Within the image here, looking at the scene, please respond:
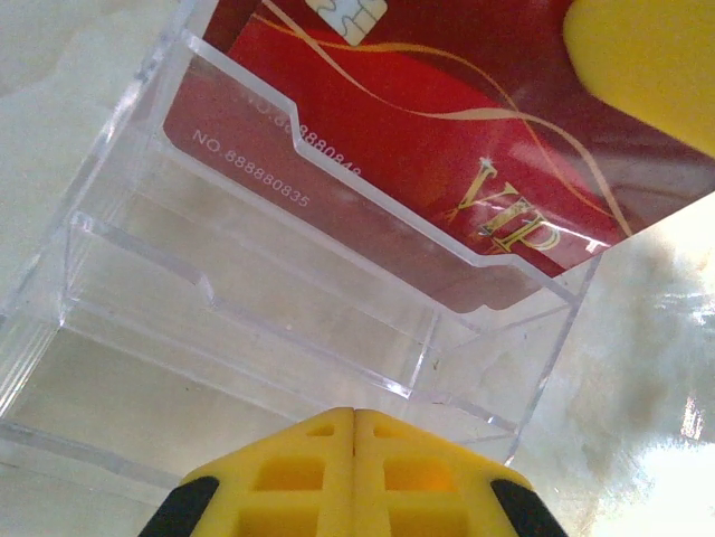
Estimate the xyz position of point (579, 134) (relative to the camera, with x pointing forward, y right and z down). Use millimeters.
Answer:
(77, 40, -24)

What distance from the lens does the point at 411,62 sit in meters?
0.07

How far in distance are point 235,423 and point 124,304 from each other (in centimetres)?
4.4

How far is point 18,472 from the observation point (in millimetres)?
101

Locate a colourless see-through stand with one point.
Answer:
(278,324)

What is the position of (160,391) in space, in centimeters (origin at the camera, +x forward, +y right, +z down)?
(11.5, -5.0, 3.1)

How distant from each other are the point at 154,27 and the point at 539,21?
0.348 ft

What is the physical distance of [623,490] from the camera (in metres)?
0.19

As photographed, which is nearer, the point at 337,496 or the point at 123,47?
the point at 337,496

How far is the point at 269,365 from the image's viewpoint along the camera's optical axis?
0.13 metres

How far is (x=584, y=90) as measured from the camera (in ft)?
0.23

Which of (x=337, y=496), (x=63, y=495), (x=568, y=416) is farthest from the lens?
(x=568, y=416)

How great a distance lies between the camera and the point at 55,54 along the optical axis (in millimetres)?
112

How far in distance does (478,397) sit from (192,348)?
0.335ft

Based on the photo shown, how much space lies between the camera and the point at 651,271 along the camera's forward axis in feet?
0.70

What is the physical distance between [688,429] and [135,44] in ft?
0.93

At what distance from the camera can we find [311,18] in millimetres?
69

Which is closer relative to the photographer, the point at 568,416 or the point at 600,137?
the point at 600,137
